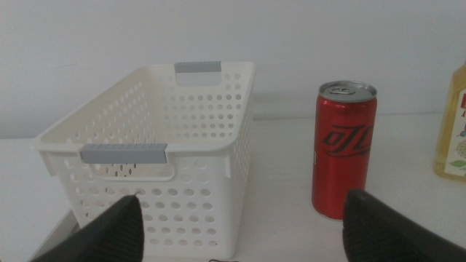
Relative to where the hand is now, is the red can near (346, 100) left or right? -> Right
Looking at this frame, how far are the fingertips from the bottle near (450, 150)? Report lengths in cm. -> ~38.7 centimeters
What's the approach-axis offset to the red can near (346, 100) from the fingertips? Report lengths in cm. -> ~18.9 centimeters
